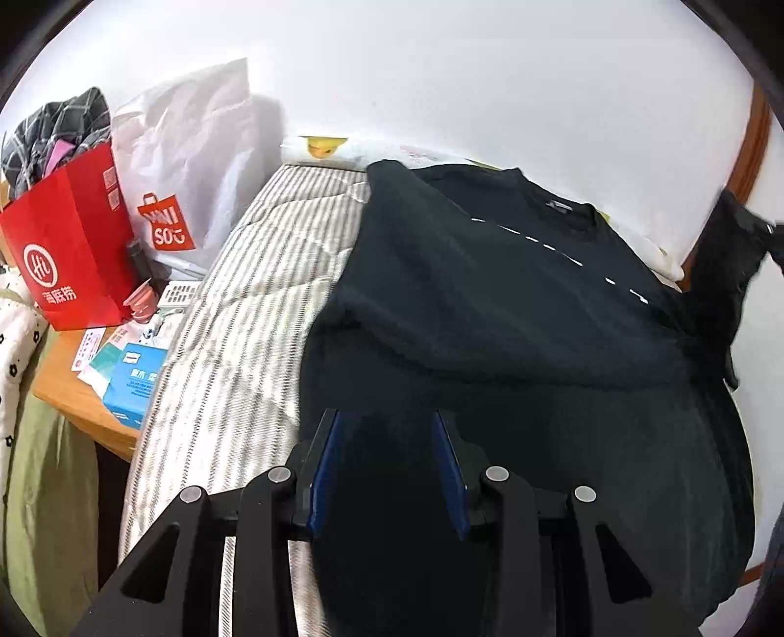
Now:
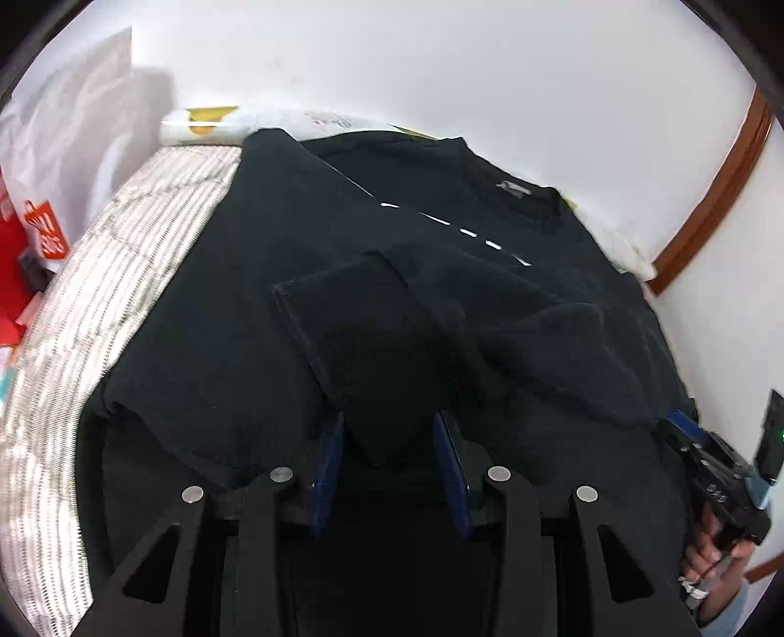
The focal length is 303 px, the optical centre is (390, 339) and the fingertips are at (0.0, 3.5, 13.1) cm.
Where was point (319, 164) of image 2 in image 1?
[432, 188]
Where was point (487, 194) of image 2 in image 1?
[541, 211]
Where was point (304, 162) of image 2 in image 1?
[422, 186]
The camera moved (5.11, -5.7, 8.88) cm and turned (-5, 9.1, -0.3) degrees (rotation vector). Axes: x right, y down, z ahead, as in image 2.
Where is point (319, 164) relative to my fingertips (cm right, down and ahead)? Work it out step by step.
In image 1: (432, 188)
Lens distortion: too large to triangulate
Depth ≈ 19.1 cm
Right of the camera ≈ -5.2 cm
Down from the camera ≈ -12.8 cm
Offset = (right, down, depth) − fingertips = (-5.2, -12.8, 19.1) − (0.0, 3.5, 13.1) = (-5.2, -16.3, 6.0) cm
Between the fingers? no
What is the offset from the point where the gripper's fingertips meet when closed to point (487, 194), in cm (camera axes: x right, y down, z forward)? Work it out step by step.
In image 1: (541, 211)
Lens distortion: too large to triangulate
Depth ≈ 28.6 cm
Right of the camera ≈ 10.5 cm
Down from the camera ≈ -15.5 cm
Offset = (right, down, depth) − fingertips = (10.5, -15.5, 28.6) − (0.0, 3.5, 13.1) = (10.5, -19.0, 15.5) cm
Between the fingers? no
